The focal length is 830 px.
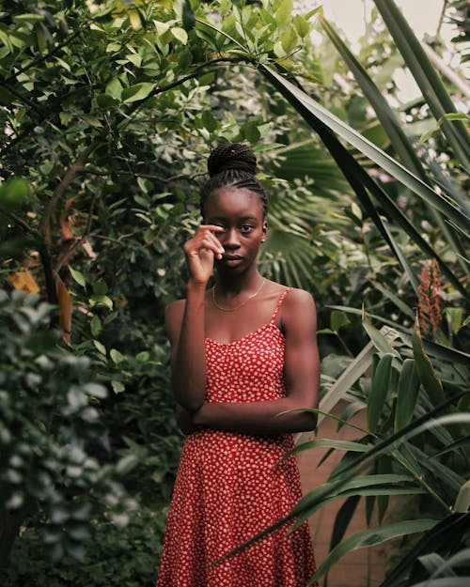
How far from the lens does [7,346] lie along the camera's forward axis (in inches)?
40.8

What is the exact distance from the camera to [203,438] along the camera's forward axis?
85.0 inches

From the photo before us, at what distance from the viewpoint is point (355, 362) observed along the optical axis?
228 cm

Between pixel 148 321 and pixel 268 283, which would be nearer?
pixel 268 283

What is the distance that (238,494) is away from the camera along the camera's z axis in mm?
2119

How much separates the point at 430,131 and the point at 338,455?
2.41 metres

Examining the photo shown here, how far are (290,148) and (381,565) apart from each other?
8.06 feet

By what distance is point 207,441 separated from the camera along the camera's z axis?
2.15 metres

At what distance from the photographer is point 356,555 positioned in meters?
3.37

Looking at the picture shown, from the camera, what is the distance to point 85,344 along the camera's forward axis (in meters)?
2.47

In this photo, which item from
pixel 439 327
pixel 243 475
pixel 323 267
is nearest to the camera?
pixel 243 475

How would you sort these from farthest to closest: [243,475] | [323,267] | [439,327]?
[323,267] > [439,327] > [243,475]

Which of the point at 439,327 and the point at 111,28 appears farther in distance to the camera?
the point at 439,327

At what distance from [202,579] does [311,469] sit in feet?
6.47

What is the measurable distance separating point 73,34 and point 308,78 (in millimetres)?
659

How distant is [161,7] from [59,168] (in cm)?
63

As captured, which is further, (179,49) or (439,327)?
(439,327)

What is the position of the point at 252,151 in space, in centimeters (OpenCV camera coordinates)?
(5, -41, 241)

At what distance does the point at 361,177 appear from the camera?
1991 mm

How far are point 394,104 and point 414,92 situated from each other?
0.48 feet

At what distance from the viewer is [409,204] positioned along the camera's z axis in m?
5.27

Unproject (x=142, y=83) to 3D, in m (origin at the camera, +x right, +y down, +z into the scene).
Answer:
(-0.24, -0.54, 2.13)

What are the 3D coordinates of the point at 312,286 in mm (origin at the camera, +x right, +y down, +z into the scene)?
(469, -40, 5020)
